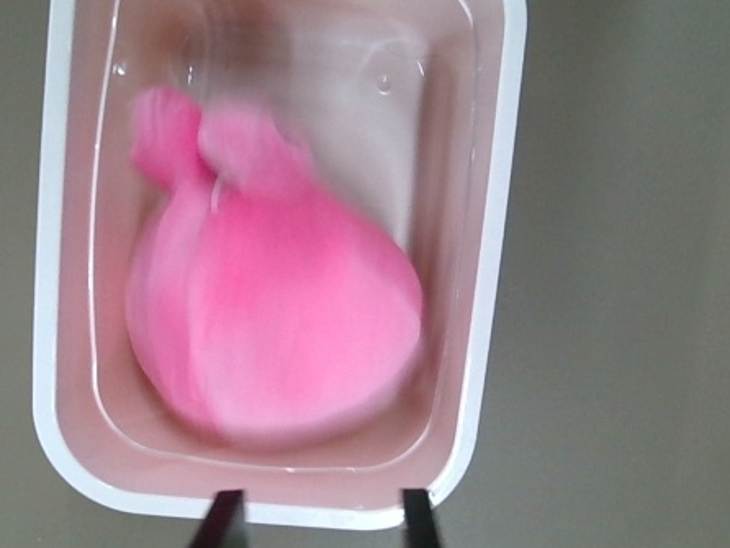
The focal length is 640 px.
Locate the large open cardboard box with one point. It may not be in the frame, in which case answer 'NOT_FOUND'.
NOT_FOUND

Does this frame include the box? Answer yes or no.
Yes

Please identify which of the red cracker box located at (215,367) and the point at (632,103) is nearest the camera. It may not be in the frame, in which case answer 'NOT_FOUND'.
NOT_FOUND

